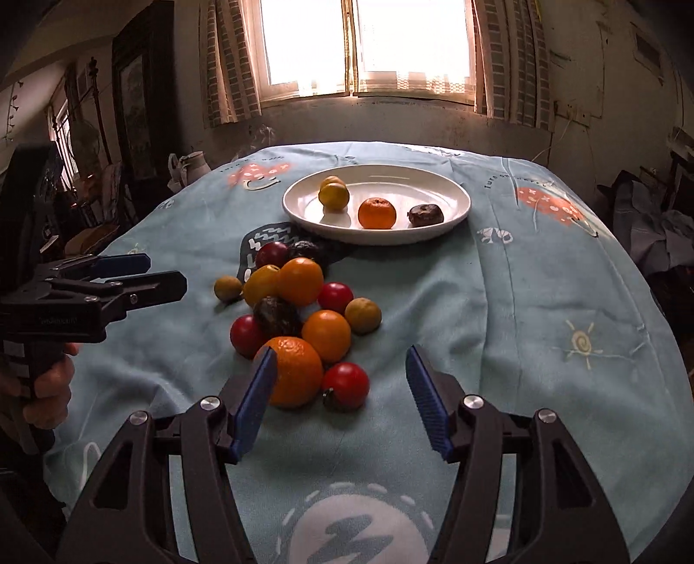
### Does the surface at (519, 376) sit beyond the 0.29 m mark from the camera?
no

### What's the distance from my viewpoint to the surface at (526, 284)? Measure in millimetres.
Looks like 215 mm.

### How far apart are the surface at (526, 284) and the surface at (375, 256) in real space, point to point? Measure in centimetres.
My estimate is 16.0 cm.

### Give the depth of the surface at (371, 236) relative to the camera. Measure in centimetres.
Its depth is about 25.4 cm.

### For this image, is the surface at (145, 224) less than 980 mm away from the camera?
yes

